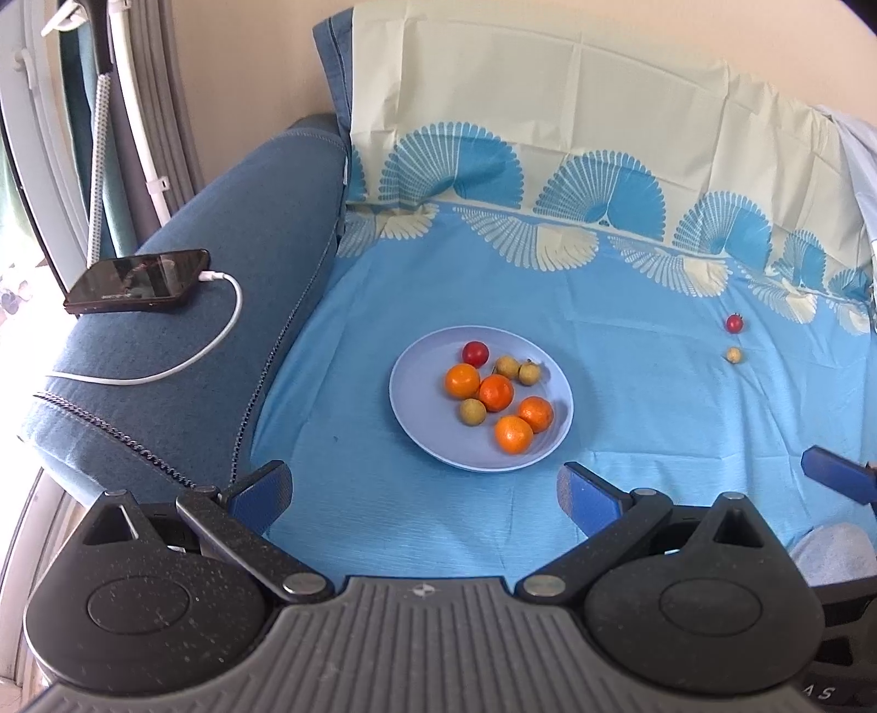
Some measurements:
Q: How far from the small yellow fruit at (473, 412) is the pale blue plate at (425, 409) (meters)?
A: 0.05
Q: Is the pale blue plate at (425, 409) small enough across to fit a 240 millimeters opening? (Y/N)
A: Y
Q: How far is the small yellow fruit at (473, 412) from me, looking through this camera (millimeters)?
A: 402
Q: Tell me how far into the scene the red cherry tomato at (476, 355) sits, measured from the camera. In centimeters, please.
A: 46
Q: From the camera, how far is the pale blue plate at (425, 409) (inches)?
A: 16
